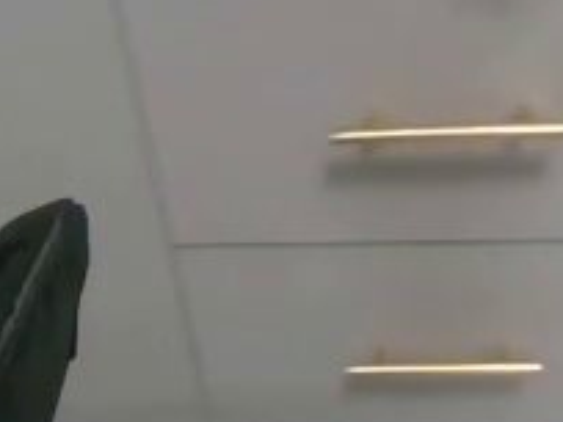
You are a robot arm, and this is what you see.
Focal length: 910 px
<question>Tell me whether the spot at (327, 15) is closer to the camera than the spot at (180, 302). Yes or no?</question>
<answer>yes</answer>
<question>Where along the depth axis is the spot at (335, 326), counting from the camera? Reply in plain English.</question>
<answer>The range from the camera to the spot at (335, 326) is 733 mm.</answer>
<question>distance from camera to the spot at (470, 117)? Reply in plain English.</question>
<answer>From where the picture was taken, the spot at (470, 117) is about 596 mm away.</answer>
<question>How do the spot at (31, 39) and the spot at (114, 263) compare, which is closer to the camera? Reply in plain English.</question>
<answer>Out of the spot at (31, 39) and the spot at (114, 263), closest to the camera is the spot at (31, 39).</answer>
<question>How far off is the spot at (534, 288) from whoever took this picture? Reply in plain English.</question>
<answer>Measured from the camera, the spot at (534, 288) is 692 mm away.</answer>
